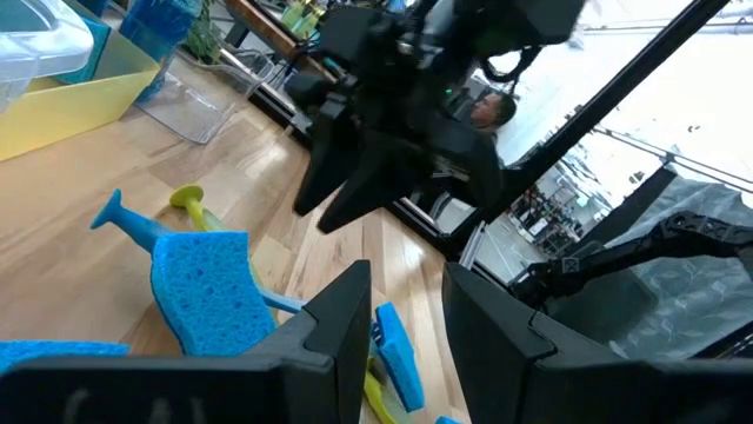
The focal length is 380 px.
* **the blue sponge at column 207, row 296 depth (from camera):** 24.5 cm.
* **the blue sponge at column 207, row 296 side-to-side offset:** 12.2 cm left.
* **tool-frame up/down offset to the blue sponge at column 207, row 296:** 7.8 cm down.
